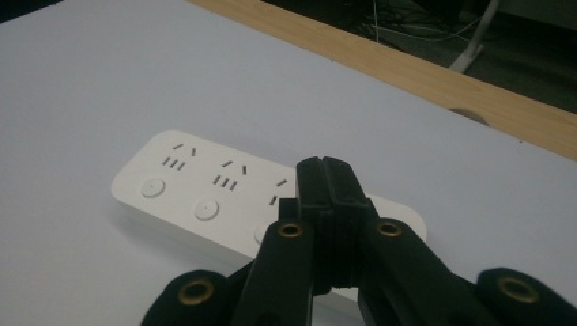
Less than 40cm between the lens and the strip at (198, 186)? Yes.
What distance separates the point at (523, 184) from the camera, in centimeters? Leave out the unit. 23.3
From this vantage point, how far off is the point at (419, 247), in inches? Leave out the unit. 2.5
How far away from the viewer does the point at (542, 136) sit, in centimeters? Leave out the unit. 28.3
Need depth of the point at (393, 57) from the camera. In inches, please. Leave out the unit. 14.5
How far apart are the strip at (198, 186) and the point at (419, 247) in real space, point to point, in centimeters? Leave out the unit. 15.7
